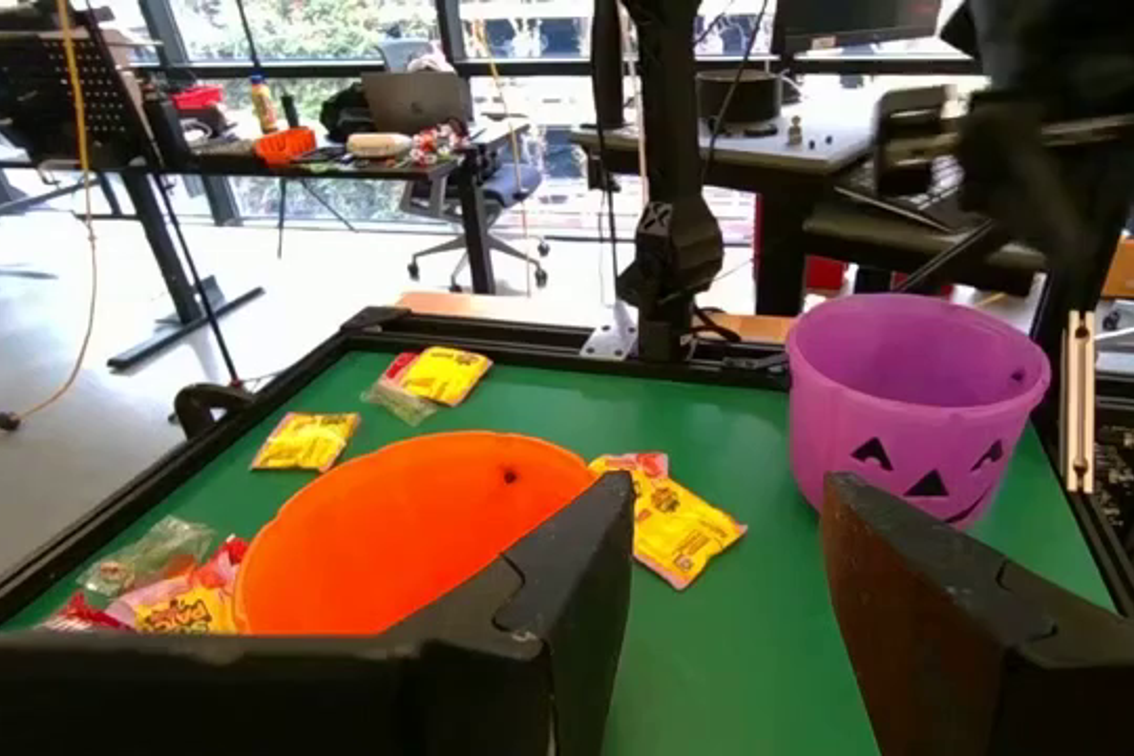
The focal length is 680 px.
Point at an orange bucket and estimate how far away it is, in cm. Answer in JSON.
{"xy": [412, 515], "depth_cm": 39.1}
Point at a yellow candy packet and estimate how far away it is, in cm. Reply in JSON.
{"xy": [687, 532], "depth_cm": 49.9}
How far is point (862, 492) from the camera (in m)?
0.094
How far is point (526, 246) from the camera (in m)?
3.350
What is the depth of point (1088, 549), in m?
0.491
